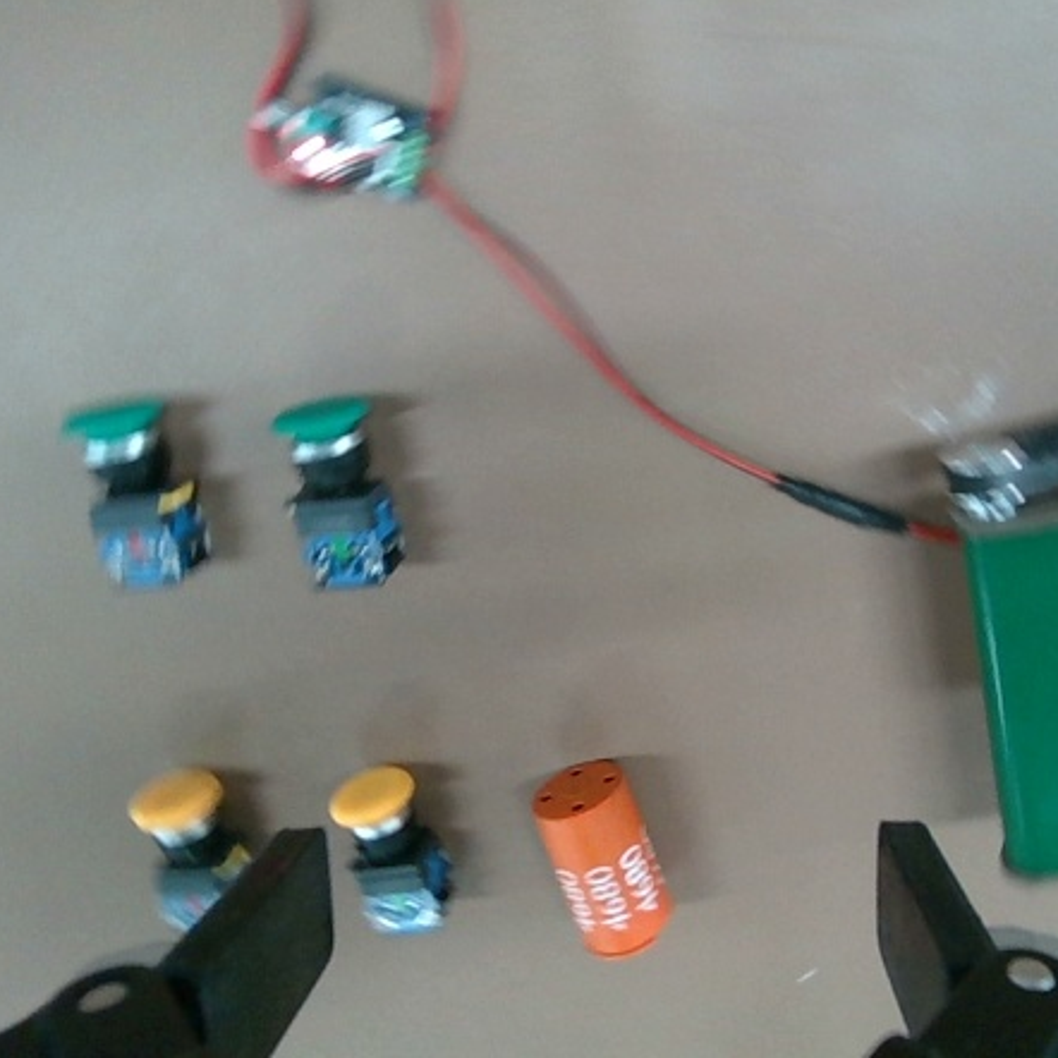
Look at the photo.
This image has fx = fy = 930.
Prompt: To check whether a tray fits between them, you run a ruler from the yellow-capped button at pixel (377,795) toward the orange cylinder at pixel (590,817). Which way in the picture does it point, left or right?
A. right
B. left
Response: A. right

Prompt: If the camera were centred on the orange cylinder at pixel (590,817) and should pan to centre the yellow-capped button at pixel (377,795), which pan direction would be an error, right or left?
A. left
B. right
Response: B. right

